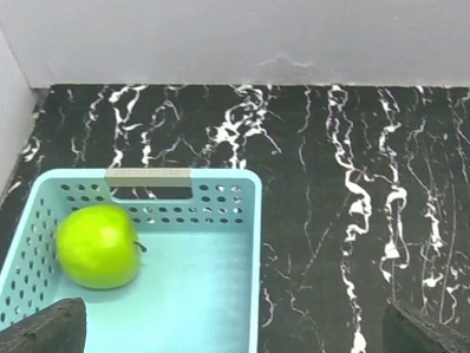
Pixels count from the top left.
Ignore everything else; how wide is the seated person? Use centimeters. The camera can't see the seated person from here.
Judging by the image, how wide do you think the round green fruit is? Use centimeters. I'd say 7.1 centimetres.
